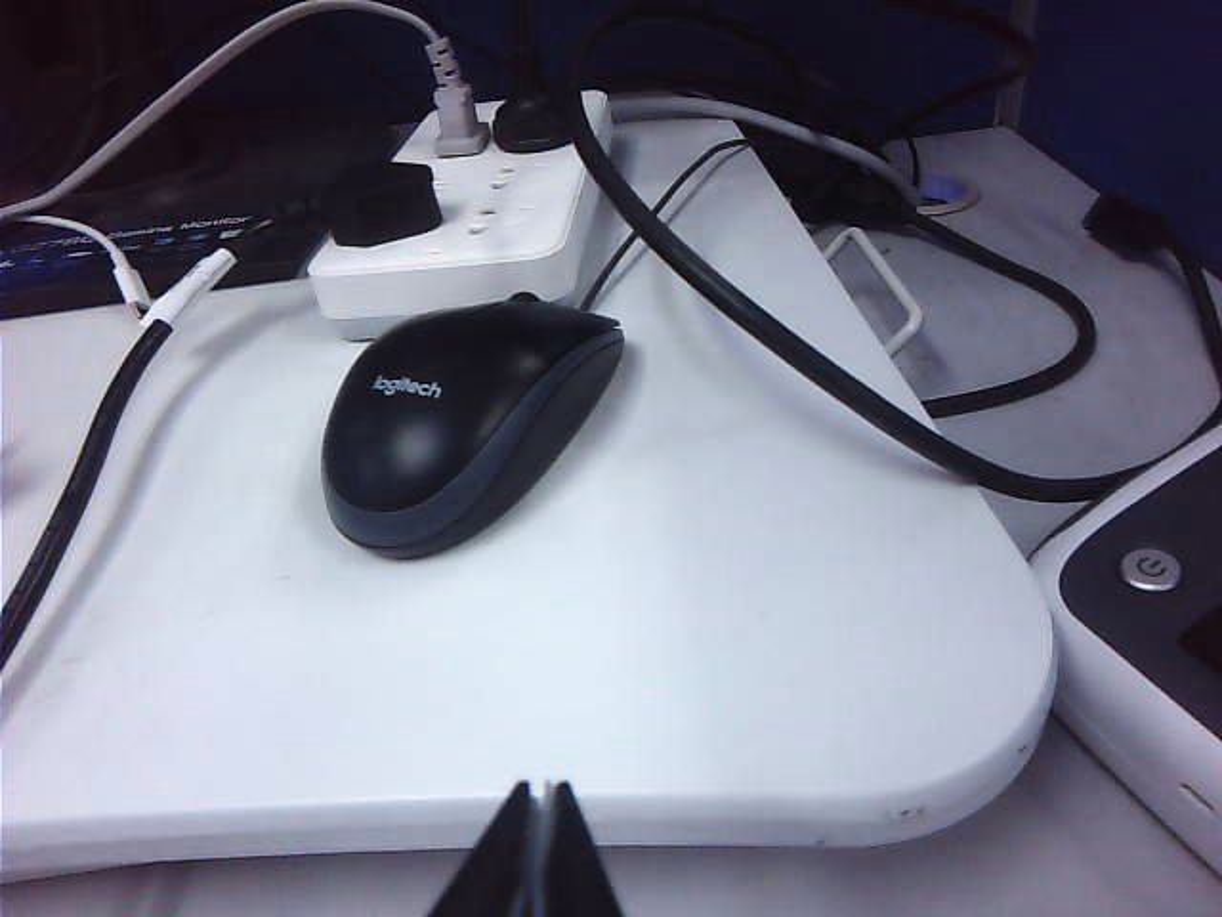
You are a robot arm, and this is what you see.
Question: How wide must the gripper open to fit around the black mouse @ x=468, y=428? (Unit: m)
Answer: 0.06 metres.

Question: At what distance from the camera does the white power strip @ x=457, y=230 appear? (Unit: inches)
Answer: 12 inches.

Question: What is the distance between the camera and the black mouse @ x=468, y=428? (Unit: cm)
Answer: 21 centimetres.

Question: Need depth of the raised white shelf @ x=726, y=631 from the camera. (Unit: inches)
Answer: 7 inches.

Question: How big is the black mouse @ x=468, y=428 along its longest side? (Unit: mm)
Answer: 89 millimetres.

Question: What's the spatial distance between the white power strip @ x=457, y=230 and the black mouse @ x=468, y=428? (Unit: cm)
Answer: 12 centimetres.

